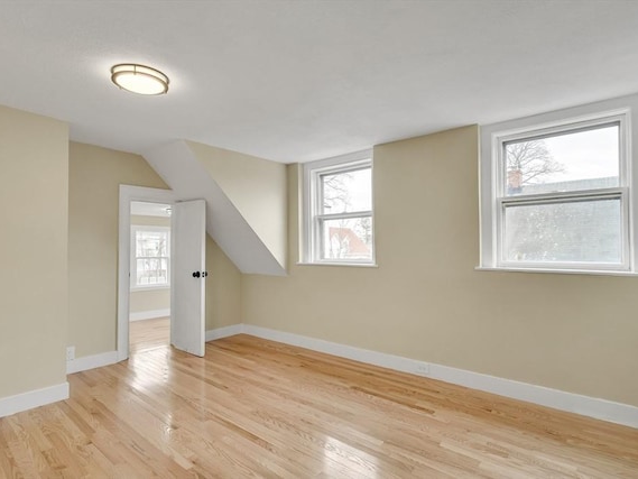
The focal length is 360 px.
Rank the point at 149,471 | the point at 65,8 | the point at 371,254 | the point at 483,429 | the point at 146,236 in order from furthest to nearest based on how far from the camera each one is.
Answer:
the point at 146,236 → the point at 371,254 → the point at 483,429 → the point at 149,471 → the point at 65,8

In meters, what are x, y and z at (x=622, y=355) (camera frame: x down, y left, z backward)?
(0.84, -2.22, -2.67)

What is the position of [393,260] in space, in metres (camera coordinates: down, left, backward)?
(0.23, -0.79, -3.88)

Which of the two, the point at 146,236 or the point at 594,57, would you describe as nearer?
the point at 594,57

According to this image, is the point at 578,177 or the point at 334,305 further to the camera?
the point at 334,305

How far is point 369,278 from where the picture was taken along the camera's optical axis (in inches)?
161

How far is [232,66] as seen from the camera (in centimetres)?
221

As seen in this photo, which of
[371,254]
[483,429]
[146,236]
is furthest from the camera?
[146,236]

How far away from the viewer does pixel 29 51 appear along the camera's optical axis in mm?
1997

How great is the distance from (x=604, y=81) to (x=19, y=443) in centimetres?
462

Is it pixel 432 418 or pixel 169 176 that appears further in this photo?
pixel 169 176

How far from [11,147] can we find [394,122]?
319 centimetres

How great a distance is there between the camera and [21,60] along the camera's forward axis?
6.88 feet

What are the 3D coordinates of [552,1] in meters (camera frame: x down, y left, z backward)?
(-1.09, -1.07, -1.66)

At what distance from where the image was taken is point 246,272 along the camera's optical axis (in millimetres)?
5450

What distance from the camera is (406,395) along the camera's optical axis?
3.17 meters

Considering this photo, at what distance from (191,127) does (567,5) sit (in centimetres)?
288

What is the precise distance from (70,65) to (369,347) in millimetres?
3631

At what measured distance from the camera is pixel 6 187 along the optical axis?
9.15 feet

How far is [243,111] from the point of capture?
116 inches

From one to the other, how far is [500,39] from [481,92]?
2.30 feet

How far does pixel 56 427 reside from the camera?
2550mm

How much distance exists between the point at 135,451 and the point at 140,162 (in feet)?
10.7
